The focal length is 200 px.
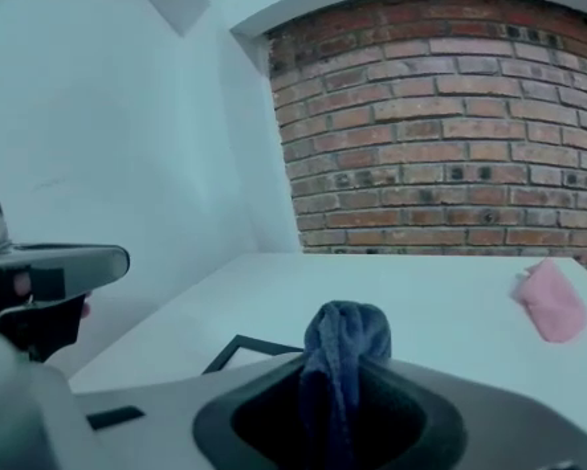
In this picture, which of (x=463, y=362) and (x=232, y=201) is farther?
(x=232, y=201)

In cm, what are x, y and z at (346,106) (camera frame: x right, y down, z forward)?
(13.5, -36.5, 50.5)

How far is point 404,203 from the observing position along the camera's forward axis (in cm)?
50.4

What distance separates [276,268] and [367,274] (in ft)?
0.638

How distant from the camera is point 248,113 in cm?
54.0

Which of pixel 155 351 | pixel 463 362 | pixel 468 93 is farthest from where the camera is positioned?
pixel 468 93

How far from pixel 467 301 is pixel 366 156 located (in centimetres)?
45.1

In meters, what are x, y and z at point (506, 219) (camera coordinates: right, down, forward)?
(0.568, -0.061, 0.360)

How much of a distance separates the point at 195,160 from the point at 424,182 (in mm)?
641

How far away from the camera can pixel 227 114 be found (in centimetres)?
48.2

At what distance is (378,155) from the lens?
0.504 meters

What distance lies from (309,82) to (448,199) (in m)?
0.524

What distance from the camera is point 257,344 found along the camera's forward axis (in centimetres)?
21.0

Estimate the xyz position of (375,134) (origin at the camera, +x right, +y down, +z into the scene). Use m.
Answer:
(0.213, -0.280, 0.490)

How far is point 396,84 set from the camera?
42.1 centimetres

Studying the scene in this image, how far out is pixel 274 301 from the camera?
0.307 meters

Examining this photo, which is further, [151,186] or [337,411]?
[151,186]

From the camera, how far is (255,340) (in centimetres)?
21.6

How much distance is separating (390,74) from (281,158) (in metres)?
0.402

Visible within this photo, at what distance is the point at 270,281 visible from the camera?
1.225ft

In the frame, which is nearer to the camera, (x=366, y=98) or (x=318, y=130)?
(x=366, y=98)

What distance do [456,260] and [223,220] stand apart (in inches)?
22.93

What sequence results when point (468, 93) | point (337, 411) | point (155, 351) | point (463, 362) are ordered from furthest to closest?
point (468, 93) → point (155, 351) → point (463, 362) → point (337, 411)
